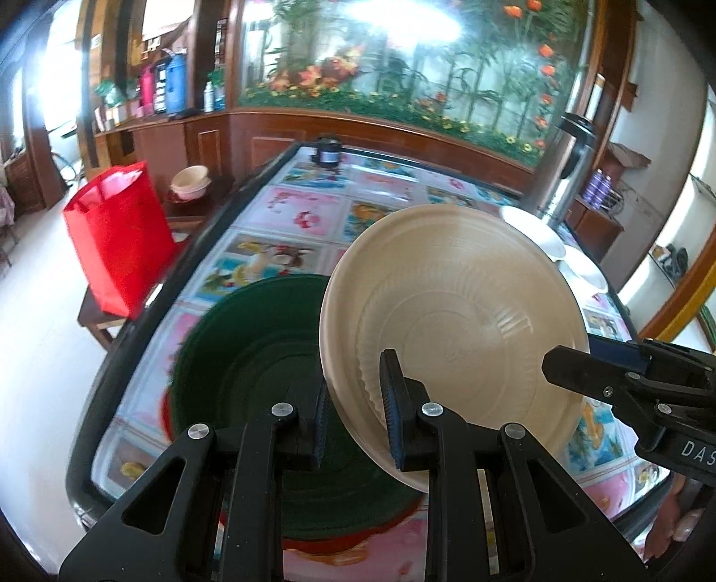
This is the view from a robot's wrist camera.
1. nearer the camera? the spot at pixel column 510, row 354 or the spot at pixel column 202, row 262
the spot at pixel column 510, row 354
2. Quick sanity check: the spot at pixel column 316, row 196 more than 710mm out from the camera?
no
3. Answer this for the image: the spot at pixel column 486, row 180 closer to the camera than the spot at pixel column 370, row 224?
no
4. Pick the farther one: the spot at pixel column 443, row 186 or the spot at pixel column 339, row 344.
the spot at pixel column 443, row 186
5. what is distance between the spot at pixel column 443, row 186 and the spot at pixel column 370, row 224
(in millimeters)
approx. 285mm
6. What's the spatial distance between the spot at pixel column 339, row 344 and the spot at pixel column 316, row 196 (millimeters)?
approx. 399mm
